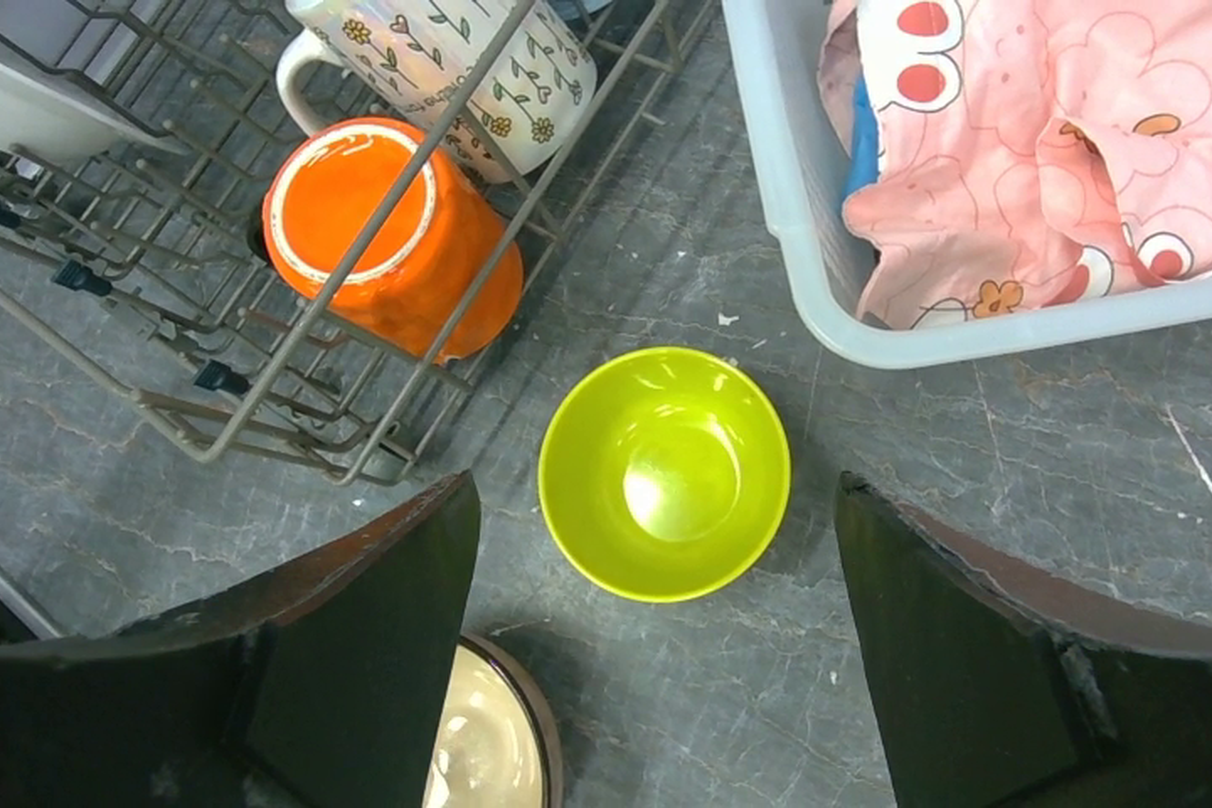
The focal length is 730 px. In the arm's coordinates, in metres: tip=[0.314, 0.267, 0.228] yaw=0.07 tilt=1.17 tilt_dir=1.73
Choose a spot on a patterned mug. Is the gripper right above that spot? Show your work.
Patterned mug: at (411, 42)
Going straight down, the gripper lands at: (740, 551)
Error right in the image ≈ -0.123 m
Error up in the image ≈ 0.206 m
Image right, in the arm's axes = (cos(yaw), sin(yaw)) = (cos(0.07), sin(0.07)) = (0.998, 0.070)
Image up, in the arm's axes = (-sin(yaw), cos(yaw)) = (-0.070, 0.998)
Move = error right × image right + error up × image up = -0.123 × (0.998, 0.070) + 0.206 × (-0.070, 0.998) = (-0.137, 0.197) m
New position = tip + move = (0.314, 0.267) + (-0.137, 0.197) = (0.177, 0.464) m
Length of the move = √((-0.137)² + 0.197²) = 0.240 m
Lined up (within 0.02 m)? 0.240 ≥ 0.02, so no
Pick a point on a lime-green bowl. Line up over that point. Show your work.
Lime-green bowl: at (664, 463)
Going straight down, the gripper lands at: (740, 551)
Error right in the image ≈ -0.040 m
Error up in the image ≈ 0.046 m
Image right, in the arm's axes = (cos(yaw), sin(yaw)) = (cos(0.07), sin(0.07)) = (0.998, 0.070)
Image up, in the arm's axes = (-sin(yaw), cos(yaw)) = (-0.070, 0.998)
Move = error right × image right + error up × image up = -0.040 × (0.998, 0.070) + 0.046 × (-0.070, 0.998) = (-0.043, 0.043) m
New position = tip + move = (0.314, 0.267) + (-0.043, 0.043) = (0.271, 0.310) m
Length of the move = √((-0.043)² + 0.043²) = 0.061 m
Lined up before moving (within 0.02 m)? 0.061 ≥ 0.02, so no
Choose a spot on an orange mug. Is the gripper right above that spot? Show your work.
Orange mug: at (411, 276)
Going straight down, the gripper lands at: (740, 551)
Error right in the image ≈ -0.117 m
Error up in the image ≈ 0.101 m
Image right, in the arm's axes = (cos(yaw), sin(yaw)) = (cos(0.07), sin(0.07)) = (0.998, 0.070)
Image up, in the arm's axes = (-sin(yaw), cos(yaw)) = (-0.070, 0.998)
Move = error right × image right + error up × image up = -0.117 × (0.998, 0.070) + 0.101 × (-0.070, 0.998) = (-0.124, 0.093) m
New position = tip + move = (0.314, 0.267) + (-0.124, 0.093) = (0.190, 0.360) m
Length of the move = √((-0.124)² + 0.093²) = 0.155 m
Lined up (within 0.02 m)? 0.155 ≥ 0.02, so no
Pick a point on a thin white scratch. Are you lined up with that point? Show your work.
Thin white scratch: at (1204, 475)
Going straight down, the gripper lands at: (740, 551)
Error right in the image ≈ 0.205 m
Error up in the image ≈ 0.032 m
Image right, in the arm's axes = (cos(yaw), sin(yaw)) = (cos(0.07), sin(0.07)) = (0.998, 0.070)
Image up, in the arm's axes = (-sin(yaw), cos(yaw)) = (-0.070, 0.998)
Move = error right × image right + error up × image up = 0.205 × (0.998, 0.070) + 0.032 × (-0.070, 0.998) = (0.202, 0.046) m
New position = tip + move = (0.314, 0.267) + (0.202, 0.046) = (0.516, 0.313) m
Length of the move = √(0.202² + 0.046²) = 0.207 m
Lined up (within 0.02 m)? 0.207 ≥ 0.02, so no
